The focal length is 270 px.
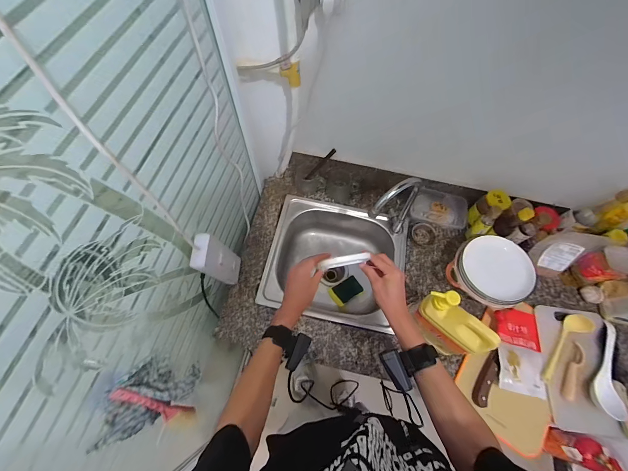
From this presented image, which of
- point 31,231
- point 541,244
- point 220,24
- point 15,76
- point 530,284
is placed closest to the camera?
point 15,76

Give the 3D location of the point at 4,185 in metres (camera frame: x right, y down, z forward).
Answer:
(-0.275, -0.045, 0.243)

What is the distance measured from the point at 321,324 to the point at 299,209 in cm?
36.2

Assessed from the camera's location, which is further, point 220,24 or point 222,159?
point 222,159

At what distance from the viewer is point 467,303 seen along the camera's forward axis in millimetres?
788

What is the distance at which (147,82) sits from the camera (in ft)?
1.25

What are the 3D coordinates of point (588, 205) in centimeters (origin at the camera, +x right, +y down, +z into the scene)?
(76.8, -8.3, 76.1)

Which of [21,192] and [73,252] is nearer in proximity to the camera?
[21,192]

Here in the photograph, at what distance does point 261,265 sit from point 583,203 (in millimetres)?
932

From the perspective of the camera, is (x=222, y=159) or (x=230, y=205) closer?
(x=222, y=159)

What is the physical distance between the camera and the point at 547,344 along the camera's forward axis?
739mm

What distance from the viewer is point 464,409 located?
16.80 inches

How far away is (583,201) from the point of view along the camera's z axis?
76.3cm

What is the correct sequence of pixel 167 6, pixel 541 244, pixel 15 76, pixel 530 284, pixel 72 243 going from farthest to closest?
pixel 541 244 → pixel 530 284 → pixel 167 6 → pixel 72 243 → pixel 15 76

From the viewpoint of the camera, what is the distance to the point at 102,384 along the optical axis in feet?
1.37

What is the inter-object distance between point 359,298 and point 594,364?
0.63 metres

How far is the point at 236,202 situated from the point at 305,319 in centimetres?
36.7

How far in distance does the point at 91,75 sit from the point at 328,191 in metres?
0.66

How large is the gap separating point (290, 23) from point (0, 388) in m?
0.65

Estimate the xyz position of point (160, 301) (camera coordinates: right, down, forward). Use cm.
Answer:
(-29.1, 12.4, 51.5)

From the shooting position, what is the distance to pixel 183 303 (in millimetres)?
604

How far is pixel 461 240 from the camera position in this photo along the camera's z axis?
2.821 feet

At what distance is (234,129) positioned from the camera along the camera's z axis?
655 millimetres
